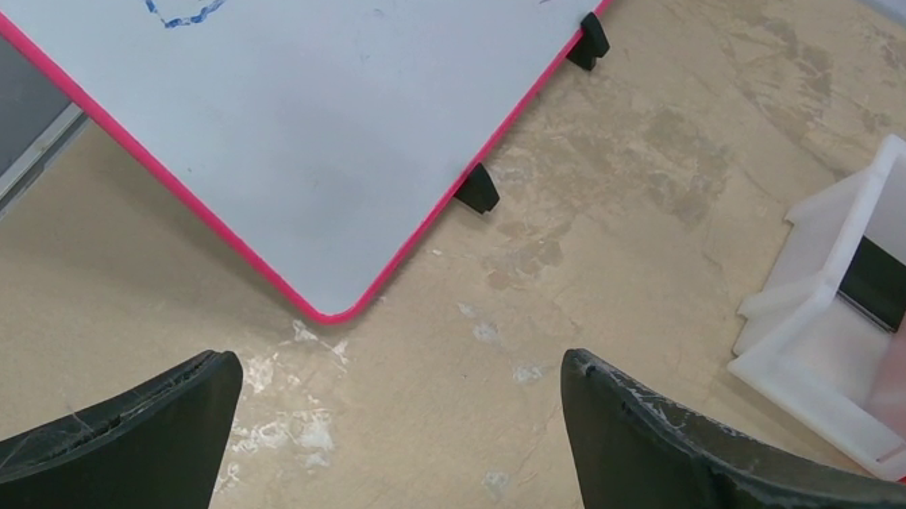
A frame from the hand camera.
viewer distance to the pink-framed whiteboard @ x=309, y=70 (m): 0.287
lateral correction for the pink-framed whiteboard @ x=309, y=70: left
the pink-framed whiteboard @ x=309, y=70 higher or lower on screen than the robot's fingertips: higher
